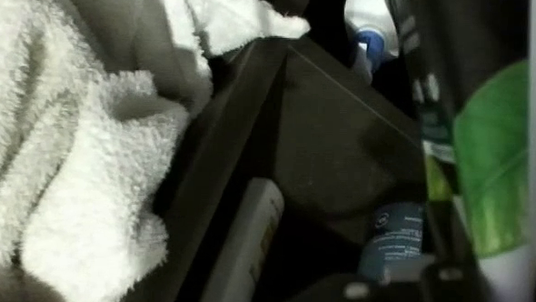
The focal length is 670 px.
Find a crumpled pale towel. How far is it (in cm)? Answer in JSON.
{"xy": [1, 89], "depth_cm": 23.9}
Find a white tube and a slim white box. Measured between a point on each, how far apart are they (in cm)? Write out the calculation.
White tube: at (472, 25), depth ≈ 12.6 cm
Slim white box: at (241, 262), depth ≈ 43.0 cm
Gap across the image ≈ 12.7 cm
Depth gap = 43.0 - 12.6 = 30.4 cm
Total distance = sqrt(gap across the image^2 + depth gap^2) = sqrt(12.7^2 + 30.4^2) = 32.9 cm
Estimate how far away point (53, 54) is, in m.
0.259
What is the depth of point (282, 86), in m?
0.411
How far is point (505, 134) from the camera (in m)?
0.125
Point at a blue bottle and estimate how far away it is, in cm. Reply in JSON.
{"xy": [395, 238], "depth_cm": 42.5}
